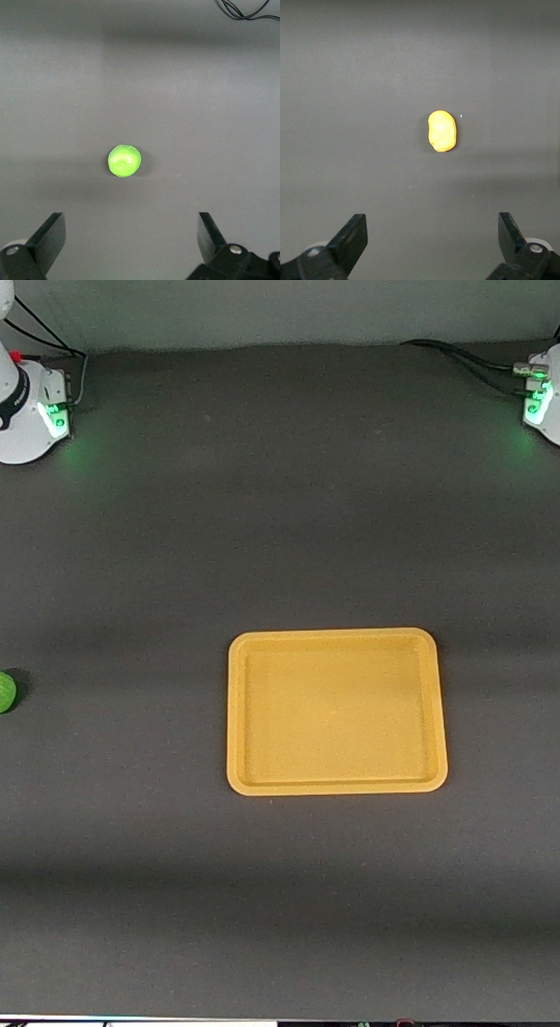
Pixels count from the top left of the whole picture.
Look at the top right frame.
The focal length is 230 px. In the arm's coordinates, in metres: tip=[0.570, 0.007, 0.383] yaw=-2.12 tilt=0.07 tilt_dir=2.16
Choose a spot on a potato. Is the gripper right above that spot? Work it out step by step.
Potato: pixel (443, 131)
Spot straight below the gripper: (447, 146)
Gap right in the picture ≈ -0.010 m
Gap up in the picture ≈ 0.035 m
Picture right, in the arm's axes = (cos(yaw), sin(yaw)) = (cos(-2.12), sin(-2.12)) = (-0.522, -0.853)
Picture up, in the arm's axes = (-sin(yaw), cos(yaw)) = (0.853, -0.522)
Move = gap right * picture right + gap up * picture up = -0.010 * (-0.522, -0.853) + 0.035 * (0.853, -0.522) = (0.035, -0.010) m
Goal = tip + move = (0.570, 0.007) + (0.035, -0.010) = (0.605, -0.003) m
Distance to move = sqrt(0.035^2 + (-0.010)^2) = 0.036 m
Lined up (within 0.02 m)? 0.036 >= 0.02, so no
